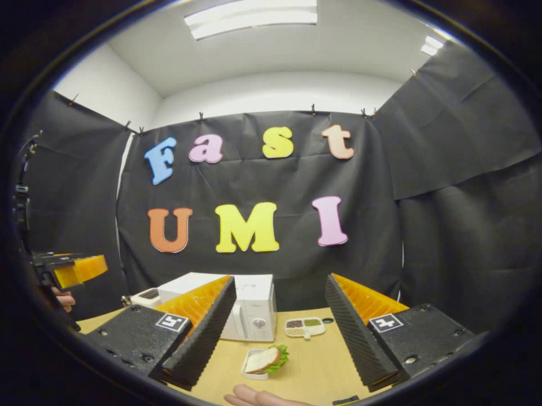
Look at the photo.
Who is nearer to the camera, the spot at pixel column 403, row 171 or the white toaster-like appliance at column 146, row 295? Answer in JSON.
Answer:
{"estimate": "white toaster-like appliance at column 146, row 295"}
How much distance separates the camera from the microwave oven at column 251, row 312 in centimeters? Answer in JSON.
Answer:
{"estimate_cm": 48.9}
Which one is closer to the lens, the spot at pixel column 139, row 251 or the spot at pixel column 305, row 81, in this image? Answer in JSON.
Answer:
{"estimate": "spot at pixel column 139, row 251"}
How far away does the spot at pixel column 289, row 129 sit from the point where this was shot in centimeters? Answer in JSON.
Answer:
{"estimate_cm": 111.0}
Estimate the distance from the camera to the spot at pixel column 283, row 231. Measure in centimeters. Answer in JSON.
Answer:
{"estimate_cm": 97.6}
In the actual world, the white toaster-like appliance at column 146, row 295 is how far from the spot at pixel column 283, row 231 in centimeters? Answer in JSON.
Answer:
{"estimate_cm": 81.0}
